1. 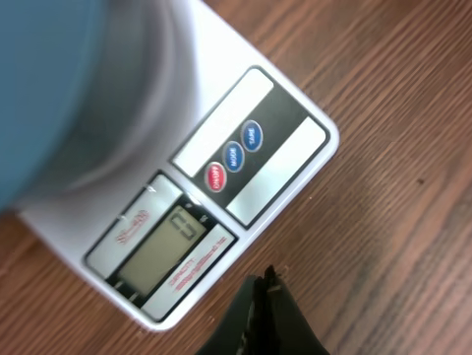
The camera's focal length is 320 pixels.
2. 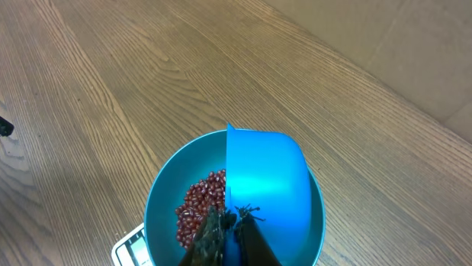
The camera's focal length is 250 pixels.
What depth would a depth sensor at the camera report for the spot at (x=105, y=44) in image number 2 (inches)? It's roughly 20.0 in from the lens.
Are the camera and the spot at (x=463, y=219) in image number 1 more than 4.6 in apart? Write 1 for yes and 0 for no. 1
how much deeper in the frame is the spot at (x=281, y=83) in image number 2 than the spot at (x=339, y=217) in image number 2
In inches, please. Roughly 4.5 in farther from the camera.
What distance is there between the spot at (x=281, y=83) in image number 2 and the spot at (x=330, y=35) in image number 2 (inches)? Looks like 5.3 in.
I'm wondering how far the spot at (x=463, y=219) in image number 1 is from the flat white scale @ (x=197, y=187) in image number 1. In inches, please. It comes to 5.8 in.
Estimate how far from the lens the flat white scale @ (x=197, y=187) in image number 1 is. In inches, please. The flat white scale @ (x=197, y=187) in image number 1 sits about 6.7 in away.
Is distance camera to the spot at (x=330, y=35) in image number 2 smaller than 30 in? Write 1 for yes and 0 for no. 1
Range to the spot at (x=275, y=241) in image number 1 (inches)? About 7.2 in.
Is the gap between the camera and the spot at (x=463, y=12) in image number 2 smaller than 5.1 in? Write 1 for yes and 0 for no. 0
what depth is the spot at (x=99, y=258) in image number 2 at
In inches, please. The depth is 12.1 in.
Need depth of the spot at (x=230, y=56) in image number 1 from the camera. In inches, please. I'd estimate 6.5 in.
